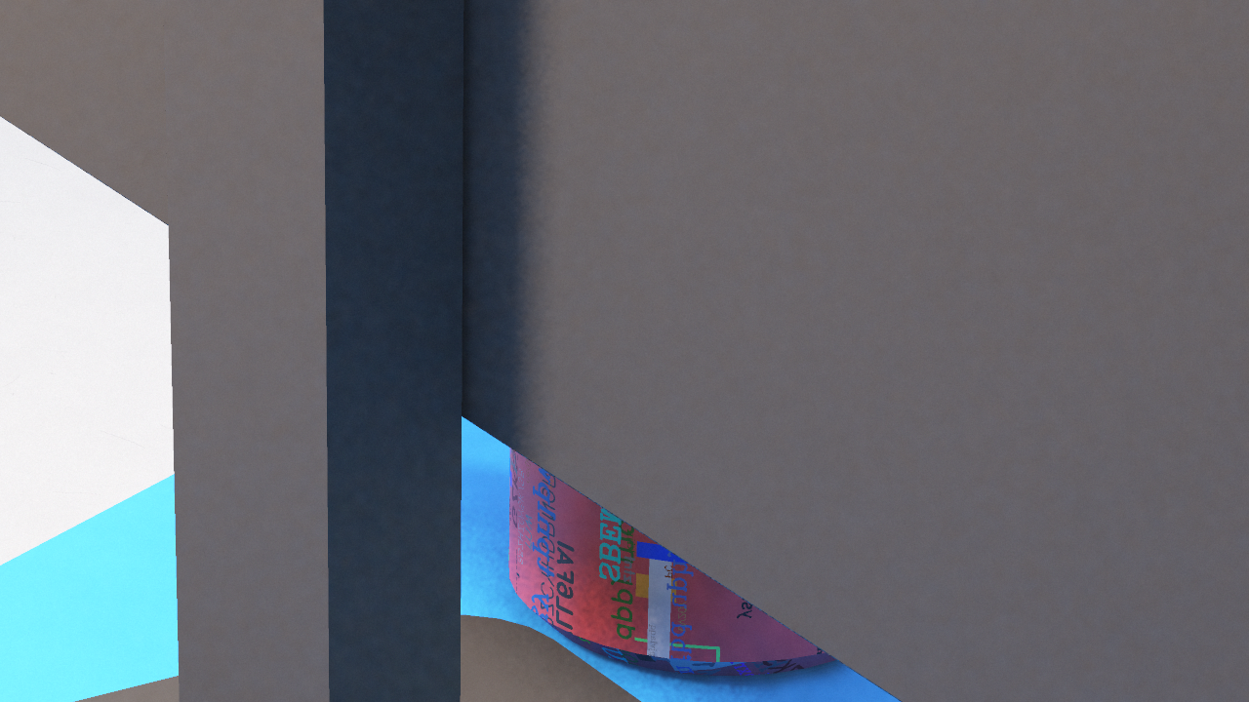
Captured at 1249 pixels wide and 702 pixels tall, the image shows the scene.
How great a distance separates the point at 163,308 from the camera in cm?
274.1

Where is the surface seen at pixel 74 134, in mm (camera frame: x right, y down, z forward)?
(-105, -41, 784)

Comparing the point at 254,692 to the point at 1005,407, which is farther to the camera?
the point at 254,692

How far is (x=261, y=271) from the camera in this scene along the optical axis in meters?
0.666

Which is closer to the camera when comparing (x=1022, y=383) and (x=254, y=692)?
(x=1022, y=383)

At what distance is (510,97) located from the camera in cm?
64.1

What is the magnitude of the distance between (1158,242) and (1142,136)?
13 millimetres

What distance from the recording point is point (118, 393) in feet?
8.532

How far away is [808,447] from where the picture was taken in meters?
0.587

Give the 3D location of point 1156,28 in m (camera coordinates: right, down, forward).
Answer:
(0.065, -0.040, 0.503)

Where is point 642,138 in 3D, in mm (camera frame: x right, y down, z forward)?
(3, -31, 610)

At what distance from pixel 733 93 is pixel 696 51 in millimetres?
10

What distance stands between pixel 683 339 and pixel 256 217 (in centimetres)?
8.9

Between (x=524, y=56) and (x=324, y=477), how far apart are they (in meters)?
0.078

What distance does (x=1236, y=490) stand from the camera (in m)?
0.507

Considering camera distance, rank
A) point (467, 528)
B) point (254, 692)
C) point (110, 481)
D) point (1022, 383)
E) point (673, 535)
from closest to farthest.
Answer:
1. point (1022, 383)
2. point (673, 535)
3. point (254, 692)
4. point (467, 528)
5. point (110, 481)

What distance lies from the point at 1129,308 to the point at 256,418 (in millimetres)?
203

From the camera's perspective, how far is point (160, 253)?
2840 mm

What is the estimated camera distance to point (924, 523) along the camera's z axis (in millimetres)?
566

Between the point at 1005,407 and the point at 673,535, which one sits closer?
the point at 1005,407

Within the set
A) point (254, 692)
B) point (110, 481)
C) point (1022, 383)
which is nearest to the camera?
point (1022, 383)

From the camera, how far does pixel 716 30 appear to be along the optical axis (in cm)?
58.7

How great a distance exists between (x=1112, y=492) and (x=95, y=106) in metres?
0.301
